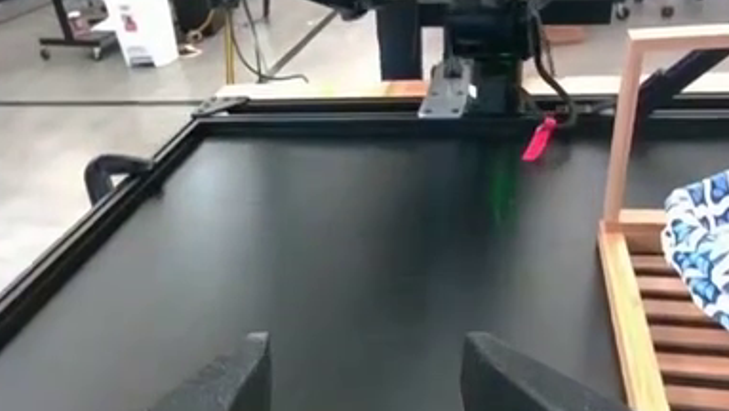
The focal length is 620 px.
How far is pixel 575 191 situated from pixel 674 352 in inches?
8.34

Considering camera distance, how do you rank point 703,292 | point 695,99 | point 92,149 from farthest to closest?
point 92,149 → point 695,99 → point 703,292

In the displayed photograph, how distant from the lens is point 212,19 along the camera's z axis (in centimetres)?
470.2

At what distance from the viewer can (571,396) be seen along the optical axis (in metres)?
0.08

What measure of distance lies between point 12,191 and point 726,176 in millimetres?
2970

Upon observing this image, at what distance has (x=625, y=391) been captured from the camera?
38.0cm

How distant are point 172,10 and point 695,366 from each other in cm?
444.9

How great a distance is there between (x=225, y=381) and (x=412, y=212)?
1.649ft

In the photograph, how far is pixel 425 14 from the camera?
1095 millimetres

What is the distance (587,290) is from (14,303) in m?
0.46

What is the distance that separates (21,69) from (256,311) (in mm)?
4792

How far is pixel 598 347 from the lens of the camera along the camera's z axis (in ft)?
1.35

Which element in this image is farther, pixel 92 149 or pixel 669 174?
pixel 92 149

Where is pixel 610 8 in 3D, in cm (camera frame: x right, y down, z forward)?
(37.1, -29.8, 99.4)

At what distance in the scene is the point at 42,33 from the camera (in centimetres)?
520.7

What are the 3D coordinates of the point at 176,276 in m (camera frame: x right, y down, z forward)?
(-0.165, 0.062, 0.523)

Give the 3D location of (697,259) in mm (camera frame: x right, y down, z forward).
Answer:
(196, 33, 379)

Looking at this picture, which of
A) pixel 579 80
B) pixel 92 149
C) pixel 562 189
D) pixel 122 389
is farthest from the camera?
pixel 92 149

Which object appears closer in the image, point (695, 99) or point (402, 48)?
point (695, 99)

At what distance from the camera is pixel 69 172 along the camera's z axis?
285.4 cm

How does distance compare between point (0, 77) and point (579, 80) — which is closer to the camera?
point (579, 80)

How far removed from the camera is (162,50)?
4.25 metres

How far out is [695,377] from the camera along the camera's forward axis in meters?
0.38
